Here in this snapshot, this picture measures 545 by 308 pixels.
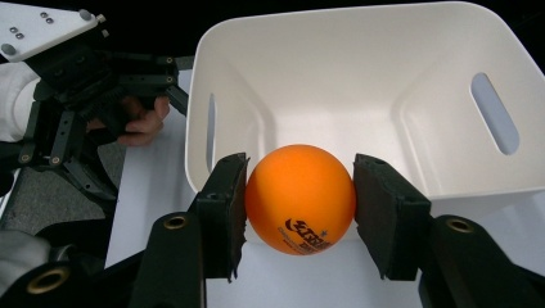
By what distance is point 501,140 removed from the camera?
345mm

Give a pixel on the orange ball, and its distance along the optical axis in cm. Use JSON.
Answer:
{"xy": [300, 198], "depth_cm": 8.3}

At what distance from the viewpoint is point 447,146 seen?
0.308m

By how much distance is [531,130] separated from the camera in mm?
216

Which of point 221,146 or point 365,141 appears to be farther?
point 365,141

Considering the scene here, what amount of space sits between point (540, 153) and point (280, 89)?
9.45 inches

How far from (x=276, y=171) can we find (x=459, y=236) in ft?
0.166

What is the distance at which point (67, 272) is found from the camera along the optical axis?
0.183 feet

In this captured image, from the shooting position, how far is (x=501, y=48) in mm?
241

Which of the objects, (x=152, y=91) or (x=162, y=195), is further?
(x=162, y=195)

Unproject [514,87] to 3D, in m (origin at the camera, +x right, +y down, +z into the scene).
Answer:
(0.203, -0.056, 0.230)

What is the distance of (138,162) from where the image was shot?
0.359m

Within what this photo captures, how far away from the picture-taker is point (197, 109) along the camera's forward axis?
8.47 inches

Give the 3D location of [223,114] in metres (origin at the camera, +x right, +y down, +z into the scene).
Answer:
(-0.049, -0.041, 0.284)

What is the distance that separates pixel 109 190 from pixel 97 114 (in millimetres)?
77

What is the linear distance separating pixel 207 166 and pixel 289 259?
0.146 meters

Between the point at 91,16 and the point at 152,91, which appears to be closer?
the point at 91,16

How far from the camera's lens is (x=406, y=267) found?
75 millimetres
